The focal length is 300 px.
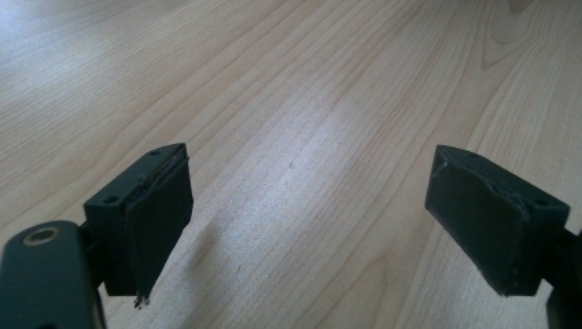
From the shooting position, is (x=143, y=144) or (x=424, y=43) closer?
(x=143, y=144)

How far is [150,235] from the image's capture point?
7.4 centimetres

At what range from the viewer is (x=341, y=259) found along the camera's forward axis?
4.64 inches

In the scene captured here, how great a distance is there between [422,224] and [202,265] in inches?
3.62

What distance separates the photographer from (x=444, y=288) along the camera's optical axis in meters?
0.115

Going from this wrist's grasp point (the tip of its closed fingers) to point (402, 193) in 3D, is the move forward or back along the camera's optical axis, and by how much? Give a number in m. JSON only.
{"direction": "forward", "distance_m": 0.022}

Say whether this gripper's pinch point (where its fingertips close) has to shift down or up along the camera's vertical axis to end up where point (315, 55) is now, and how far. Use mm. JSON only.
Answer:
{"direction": "up", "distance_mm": 66}

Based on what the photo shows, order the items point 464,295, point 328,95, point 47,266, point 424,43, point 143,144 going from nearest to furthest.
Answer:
point 47,266 < point 464,295 < point 143,144 < point 328,95 < point 424,43

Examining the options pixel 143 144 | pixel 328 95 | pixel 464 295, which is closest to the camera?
pixel 464 295

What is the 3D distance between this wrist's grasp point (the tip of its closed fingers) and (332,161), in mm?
31

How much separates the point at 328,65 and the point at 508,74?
4.30 inches

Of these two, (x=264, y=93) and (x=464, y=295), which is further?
(x=264, y=93)

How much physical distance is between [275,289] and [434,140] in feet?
0.345

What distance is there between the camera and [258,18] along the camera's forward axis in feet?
0.624

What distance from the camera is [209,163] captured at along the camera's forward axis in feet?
0.445

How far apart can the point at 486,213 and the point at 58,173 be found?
0.161m

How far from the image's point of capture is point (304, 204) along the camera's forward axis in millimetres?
129

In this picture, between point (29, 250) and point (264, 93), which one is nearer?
point (29, 250)

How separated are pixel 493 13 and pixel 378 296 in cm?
21.5

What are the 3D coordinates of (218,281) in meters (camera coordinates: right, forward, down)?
(-0.027, 0.111, 0.044)

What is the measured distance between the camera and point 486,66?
180 mm

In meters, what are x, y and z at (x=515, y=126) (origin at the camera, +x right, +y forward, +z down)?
(0.119, 0.157, -0.020)

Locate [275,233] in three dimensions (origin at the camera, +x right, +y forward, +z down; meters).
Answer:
(-0.006, 0.122, 0.028)

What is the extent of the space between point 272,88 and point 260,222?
0.075 m

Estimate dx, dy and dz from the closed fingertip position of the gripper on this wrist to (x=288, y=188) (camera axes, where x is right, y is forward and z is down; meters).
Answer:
(-0.011, 0.020, 0.009)

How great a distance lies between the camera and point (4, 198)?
122 millimetres

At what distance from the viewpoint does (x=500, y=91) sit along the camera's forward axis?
0.559ft
